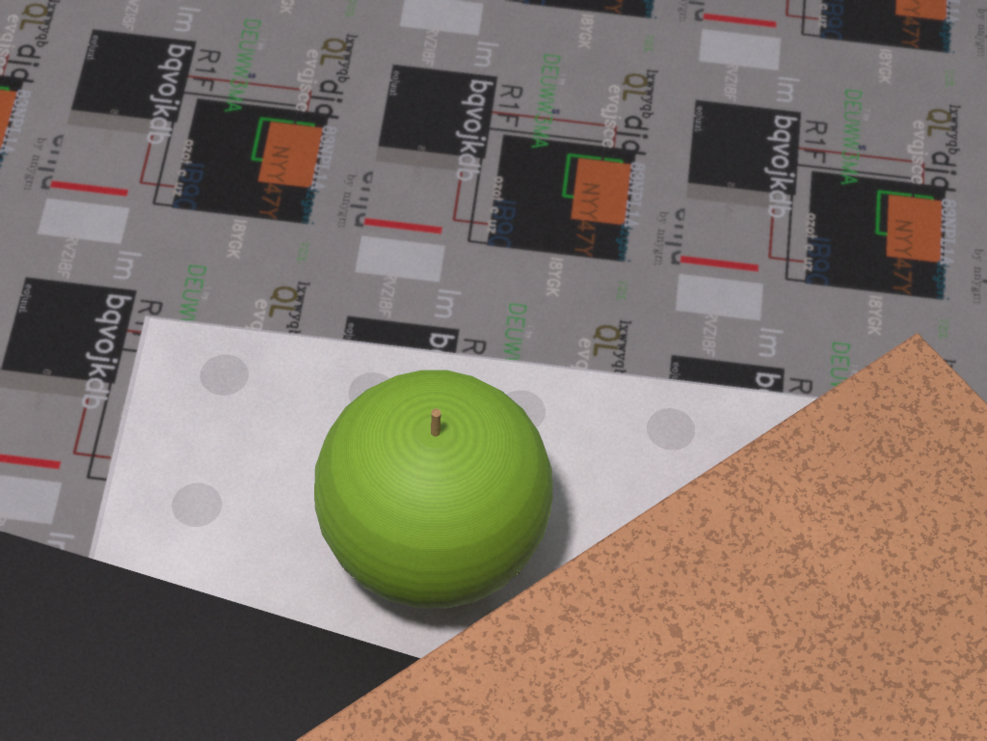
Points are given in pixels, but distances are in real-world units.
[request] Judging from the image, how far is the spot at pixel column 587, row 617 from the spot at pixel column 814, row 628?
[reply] Approximately 5.6 cm.
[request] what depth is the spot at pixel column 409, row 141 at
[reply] Approximately 153.4 cm.
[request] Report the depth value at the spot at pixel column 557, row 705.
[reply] Approximately 58.3 cm.
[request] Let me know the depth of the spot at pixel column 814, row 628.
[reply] Approximately 59.7 cm.
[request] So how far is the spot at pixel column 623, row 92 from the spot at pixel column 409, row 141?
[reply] Approximately 14.4 cm.
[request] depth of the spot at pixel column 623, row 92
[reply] Approximately 156.1 cm.
